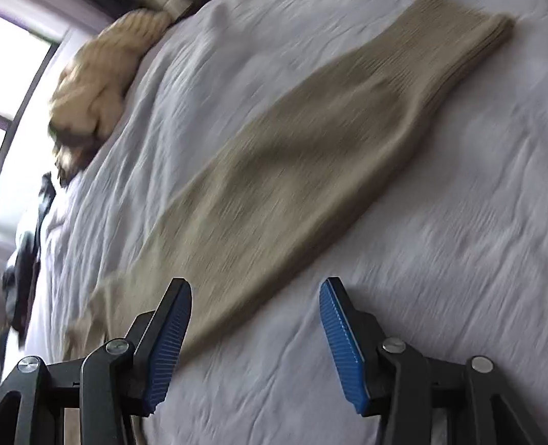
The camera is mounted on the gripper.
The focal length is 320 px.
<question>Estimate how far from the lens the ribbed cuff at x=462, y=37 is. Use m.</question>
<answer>Somewhere near 0.116 m.</answer>
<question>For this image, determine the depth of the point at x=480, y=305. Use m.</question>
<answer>It's roughly 0.085 m from the lens.</answer>
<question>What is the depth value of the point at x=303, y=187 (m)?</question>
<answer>Estimated at 0.155 m.</answer>
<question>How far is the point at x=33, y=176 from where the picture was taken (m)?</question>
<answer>It's 1.483 m away.</answer>
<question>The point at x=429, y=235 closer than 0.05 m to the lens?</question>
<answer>No.</answer>
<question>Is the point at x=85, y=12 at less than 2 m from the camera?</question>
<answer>Yes.</answer>
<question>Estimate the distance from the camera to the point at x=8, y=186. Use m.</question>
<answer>About 1.413 m.</answer>
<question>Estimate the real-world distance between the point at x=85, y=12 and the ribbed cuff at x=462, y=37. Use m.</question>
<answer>It comes to 1.841 m.</answer>
